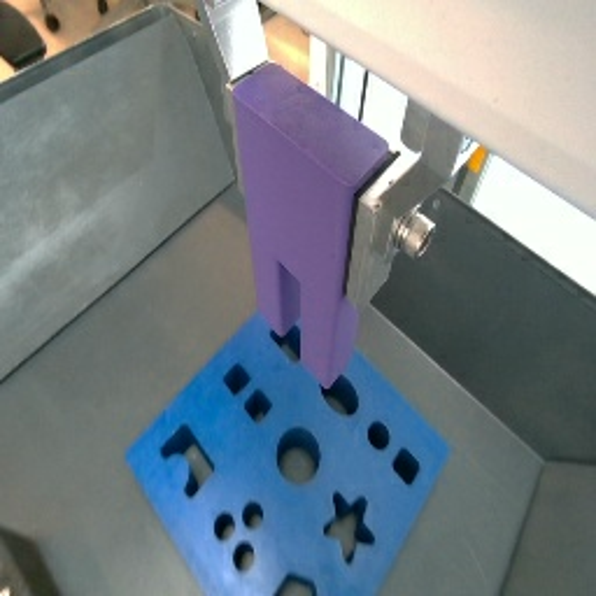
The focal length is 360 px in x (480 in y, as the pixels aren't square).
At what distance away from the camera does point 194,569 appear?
0.308 m

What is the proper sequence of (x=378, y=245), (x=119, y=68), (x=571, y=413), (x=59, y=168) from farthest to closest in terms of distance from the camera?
(x=119, y=68)
(x=59, y=168)
(x=571, y=413)
(x=378, y=245)

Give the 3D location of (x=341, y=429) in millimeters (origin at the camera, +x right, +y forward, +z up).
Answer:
(50, 366, -100)

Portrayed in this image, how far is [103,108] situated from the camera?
1.615 ft

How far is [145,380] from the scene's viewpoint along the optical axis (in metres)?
0.437

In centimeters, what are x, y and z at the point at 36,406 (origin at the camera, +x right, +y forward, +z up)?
(-29.8, 41.9, -9.5)

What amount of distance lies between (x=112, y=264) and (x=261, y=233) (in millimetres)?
409

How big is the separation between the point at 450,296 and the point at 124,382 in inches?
15.44

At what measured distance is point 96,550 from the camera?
0.356 meters

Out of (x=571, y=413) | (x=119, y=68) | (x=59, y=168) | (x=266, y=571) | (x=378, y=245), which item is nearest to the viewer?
(x=378, y=245)

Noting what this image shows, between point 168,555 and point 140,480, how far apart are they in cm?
6.8

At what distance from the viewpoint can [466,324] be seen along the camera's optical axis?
1.358ft

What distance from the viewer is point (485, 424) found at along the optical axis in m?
0.424

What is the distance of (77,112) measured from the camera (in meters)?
0.475

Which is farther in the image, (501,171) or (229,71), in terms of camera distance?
(501,171)

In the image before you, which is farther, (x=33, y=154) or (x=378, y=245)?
(x=33, y=154)

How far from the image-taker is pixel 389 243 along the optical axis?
0.117 metres

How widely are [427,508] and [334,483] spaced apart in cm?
11.6

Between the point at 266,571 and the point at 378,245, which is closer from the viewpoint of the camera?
the point at 378,245

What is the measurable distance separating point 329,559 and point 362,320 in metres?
0.233

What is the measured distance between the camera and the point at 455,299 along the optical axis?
16.25 inches

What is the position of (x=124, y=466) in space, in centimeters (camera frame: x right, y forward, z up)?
(-18.2, 39.3, -13.8)

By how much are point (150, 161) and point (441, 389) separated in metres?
0.459
